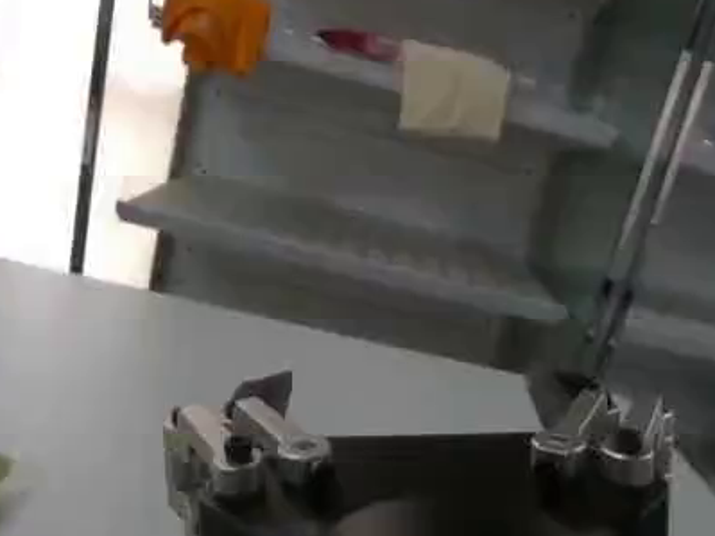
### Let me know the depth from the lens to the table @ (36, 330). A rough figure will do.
Roughly 51 cm.

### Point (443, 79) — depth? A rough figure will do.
Around 108 cm.

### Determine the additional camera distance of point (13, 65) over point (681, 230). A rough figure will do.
It's 27 cm deeper.

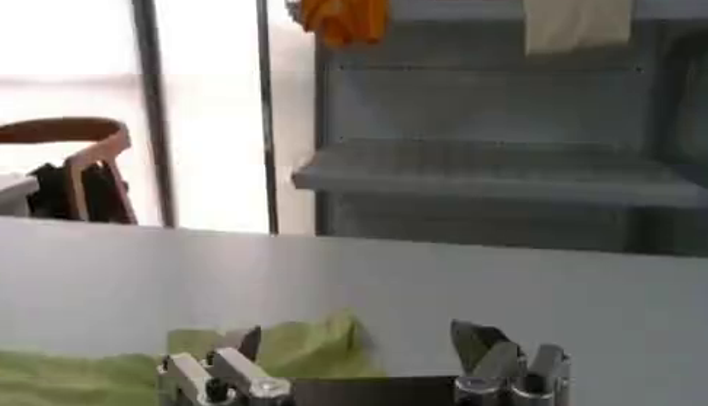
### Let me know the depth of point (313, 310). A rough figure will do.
Roughly 41 cm.

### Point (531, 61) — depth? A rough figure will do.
Around 133 cm.

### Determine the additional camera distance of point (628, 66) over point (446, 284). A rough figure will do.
It's 84 cm deeper.

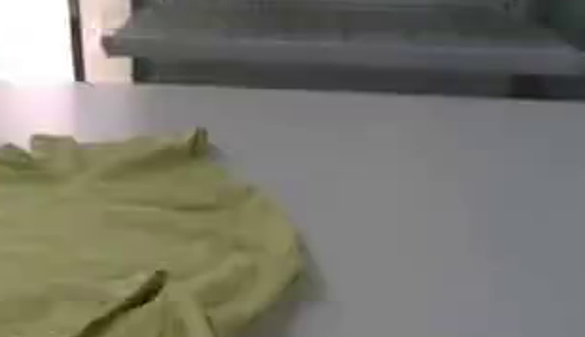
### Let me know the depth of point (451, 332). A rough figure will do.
Roughly 32 cm.

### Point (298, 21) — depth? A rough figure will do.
Around 137 cm.

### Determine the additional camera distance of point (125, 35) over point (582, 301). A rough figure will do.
It's 87 cm deeper.

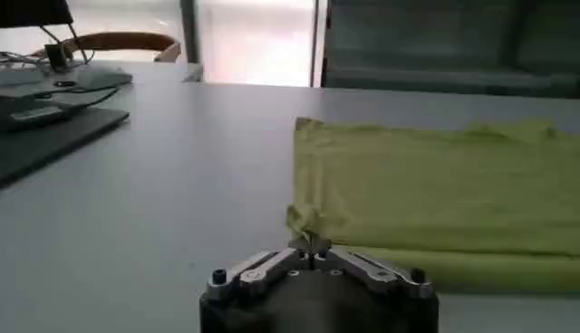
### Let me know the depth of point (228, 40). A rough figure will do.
Roughly 169 cm.

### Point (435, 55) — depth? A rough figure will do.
Around 145 cm.

